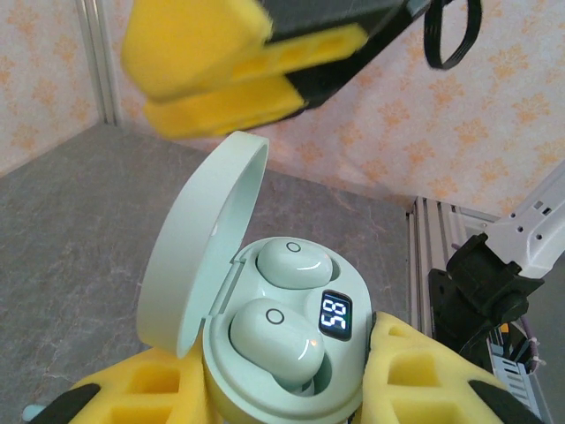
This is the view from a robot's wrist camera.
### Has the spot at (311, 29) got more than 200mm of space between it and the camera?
Nope

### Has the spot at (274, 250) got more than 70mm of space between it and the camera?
Yep

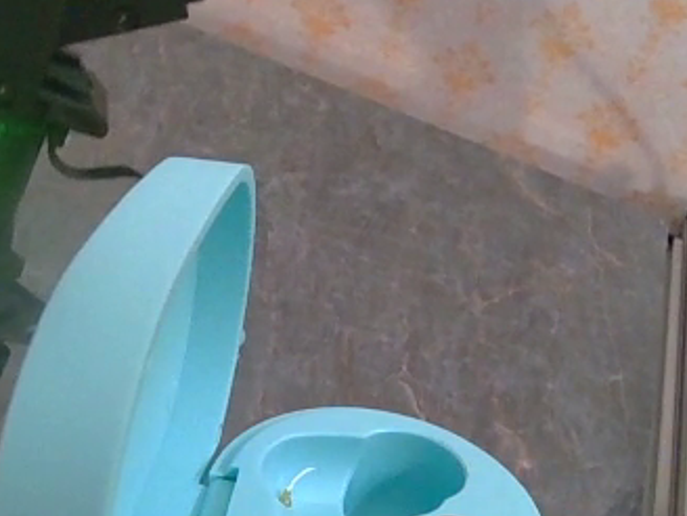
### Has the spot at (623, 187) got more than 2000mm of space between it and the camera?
Nope

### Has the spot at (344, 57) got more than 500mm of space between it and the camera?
Yep

